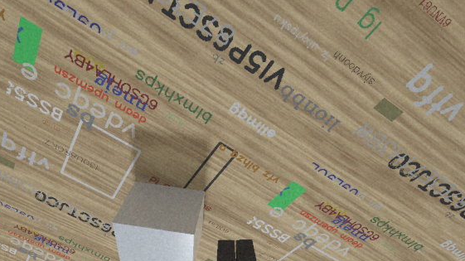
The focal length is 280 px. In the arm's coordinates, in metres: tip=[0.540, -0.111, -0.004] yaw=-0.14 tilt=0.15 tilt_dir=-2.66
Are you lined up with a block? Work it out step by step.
Block: at (160, 228)
Where the gripper would land: (243, 143)
Gap right in the picture: about -0.059 m
Gap up in the picture: about -0.049 m
Picture right, in the arm's axes = (cos(yaw), sin(yaw)) = (cos(-0.14), sin(-0.14)) = (0.990, -0.140)
Picture up, in the arm's axes = (-sin(yaw), cos(yaw)) = (0.140, 0.990)
Move = gap right * picture right + gap up * picture up = -0.059 * (0.990, -0.140) + (-0.049) * (0.140, 0.990) = (-0.065, -0.040) m
New position = tip + move = (0.540, -0.111) + (-0.065, -0.040) = (0.475, -0.151) m
Distance to move = sqrt((-0.065)^2 + (-0.040)^2) = 0.076 m
Lined up (within 0.02 m)? 0.076 >= 0.02, so no
